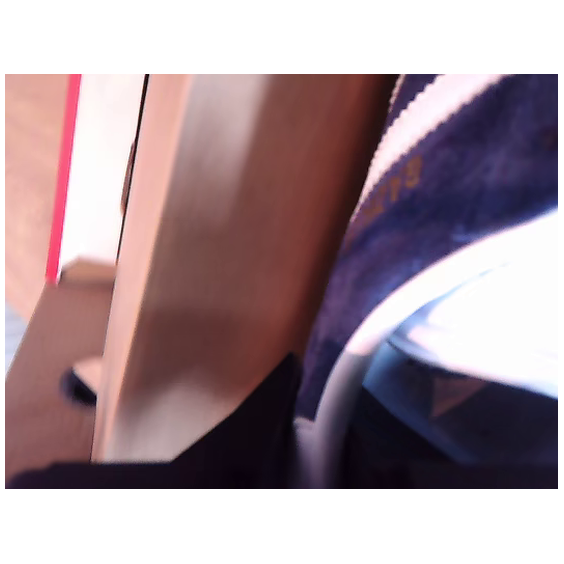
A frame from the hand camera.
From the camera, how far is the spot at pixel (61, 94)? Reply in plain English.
Maybe 362 mm.
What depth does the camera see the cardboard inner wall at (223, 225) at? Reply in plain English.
120 mm, roughly.
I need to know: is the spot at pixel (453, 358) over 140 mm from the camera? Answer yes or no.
No.
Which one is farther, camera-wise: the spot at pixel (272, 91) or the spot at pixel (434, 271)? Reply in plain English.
The more distant is the spot at pixel (272, 91).
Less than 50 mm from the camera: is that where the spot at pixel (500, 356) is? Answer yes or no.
No.
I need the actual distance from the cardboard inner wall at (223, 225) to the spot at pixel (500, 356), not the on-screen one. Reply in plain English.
That's roughly 71 mm.
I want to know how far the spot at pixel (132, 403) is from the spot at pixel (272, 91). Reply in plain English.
It comes to 95 mm.
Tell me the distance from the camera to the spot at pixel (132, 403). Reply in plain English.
Looks like 141 mm.
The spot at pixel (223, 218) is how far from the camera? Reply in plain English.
119 mm or so.
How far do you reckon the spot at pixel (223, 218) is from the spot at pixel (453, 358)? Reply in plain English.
Around 64 mm.
